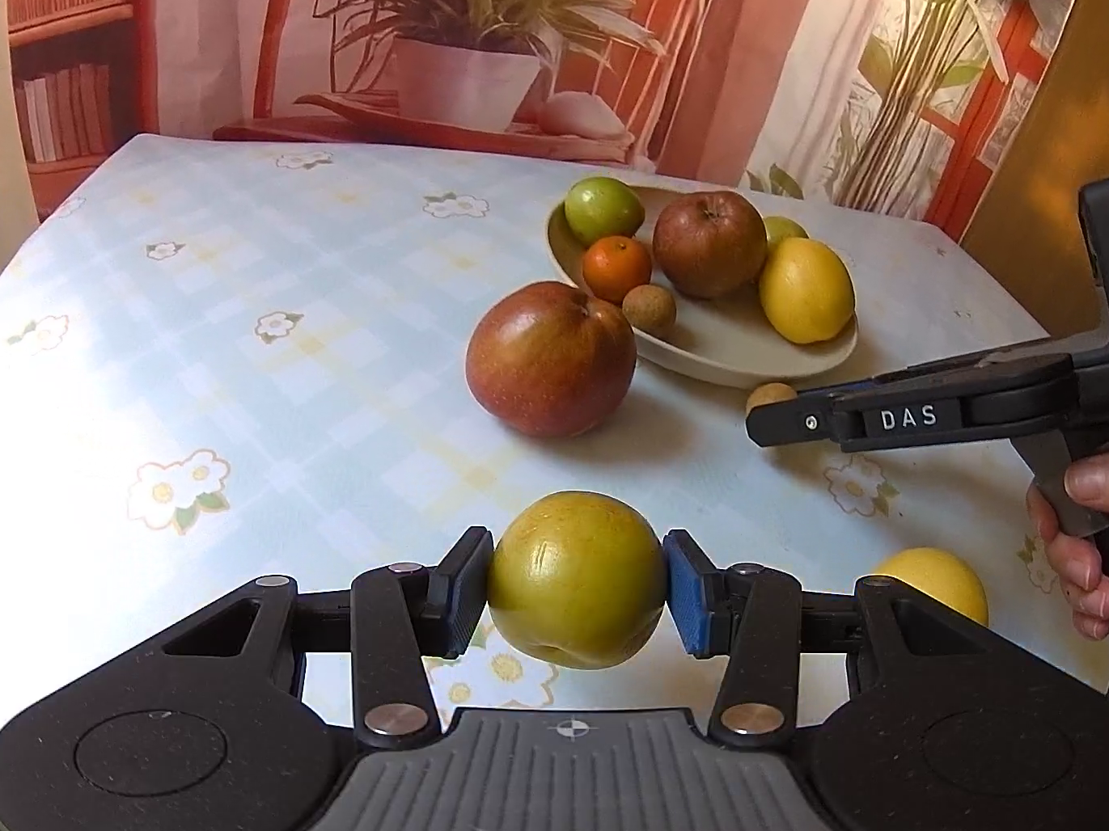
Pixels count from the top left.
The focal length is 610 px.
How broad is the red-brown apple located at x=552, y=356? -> approximately 0.064 m
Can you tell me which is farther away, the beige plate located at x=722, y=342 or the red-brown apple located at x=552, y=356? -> the beige plate
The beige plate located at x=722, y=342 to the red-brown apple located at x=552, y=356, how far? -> approximately 0.139 m
